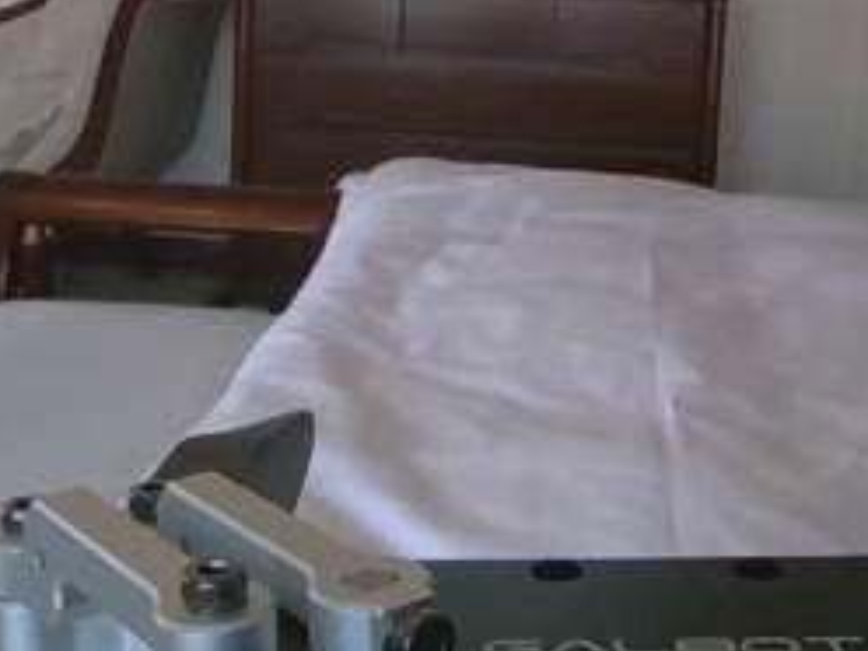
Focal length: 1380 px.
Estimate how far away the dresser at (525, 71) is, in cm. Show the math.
Actual span ≈ 112.5 cm
Endpoints: (236, 71), (719, 71)
Span in the image = 719 - 236 = 483 px
Distance from the camera = focal length × actual span / span in the image = 1380 × 112.5 / 483 = 321.4 cm
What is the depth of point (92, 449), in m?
1.213
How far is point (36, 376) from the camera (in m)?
1.398
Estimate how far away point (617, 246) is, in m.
1.298
